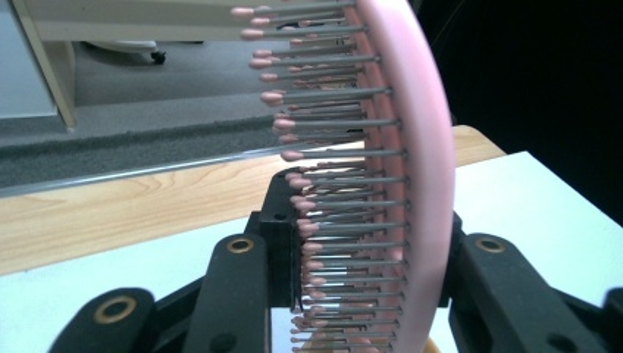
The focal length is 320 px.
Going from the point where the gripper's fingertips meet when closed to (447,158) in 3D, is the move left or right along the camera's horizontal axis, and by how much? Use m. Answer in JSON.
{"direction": "right", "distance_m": 0.018}

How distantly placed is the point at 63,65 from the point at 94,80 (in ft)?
0.689

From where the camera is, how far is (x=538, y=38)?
1.062 meters

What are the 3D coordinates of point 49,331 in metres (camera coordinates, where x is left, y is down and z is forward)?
(0.169, 0.100, 0.204)

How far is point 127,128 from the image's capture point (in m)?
1.257

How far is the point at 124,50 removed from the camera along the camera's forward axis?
1.519 meters

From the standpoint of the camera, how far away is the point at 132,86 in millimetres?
1453

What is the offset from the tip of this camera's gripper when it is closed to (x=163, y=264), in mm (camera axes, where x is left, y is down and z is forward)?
(126, 61, 136)

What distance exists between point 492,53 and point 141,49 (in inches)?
61.23

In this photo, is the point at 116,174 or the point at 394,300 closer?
the point at 394,300

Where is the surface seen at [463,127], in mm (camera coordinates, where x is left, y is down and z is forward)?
(-259, -85, 543)

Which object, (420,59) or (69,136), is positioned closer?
(420,59)

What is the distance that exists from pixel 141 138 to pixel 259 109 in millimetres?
530

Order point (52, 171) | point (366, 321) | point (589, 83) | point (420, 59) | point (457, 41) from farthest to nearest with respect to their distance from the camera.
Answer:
point (457, 41) > point (52, 171) > point (589, 83) > point (366, 321) > point (420, 59)

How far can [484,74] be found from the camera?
1.243m

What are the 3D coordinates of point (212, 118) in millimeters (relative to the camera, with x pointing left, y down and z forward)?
(439, -258, 1405)

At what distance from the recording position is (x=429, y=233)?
70 mm

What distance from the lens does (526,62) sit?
3.628 ft

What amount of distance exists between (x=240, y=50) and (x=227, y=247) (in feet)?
6.659

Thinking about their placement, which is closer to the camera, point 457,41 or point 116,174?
point 116,174

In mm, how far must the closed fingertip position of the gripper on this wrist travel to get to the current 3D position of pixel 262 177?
259

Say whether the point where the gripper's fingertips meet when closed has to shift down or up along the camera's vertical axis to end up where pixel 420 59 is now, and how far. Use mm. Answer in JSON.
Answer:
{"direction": "up", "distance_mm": 30}

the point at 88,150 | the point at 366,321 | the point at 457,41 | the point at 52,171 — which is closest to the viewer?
the point at 366,321

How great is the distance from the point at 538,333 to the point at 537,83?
1321 millimetres

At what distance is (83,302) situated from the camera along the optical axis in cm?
21.9

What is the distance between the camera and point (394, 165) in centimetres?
7.1

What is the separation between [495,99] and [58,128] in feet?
5.472
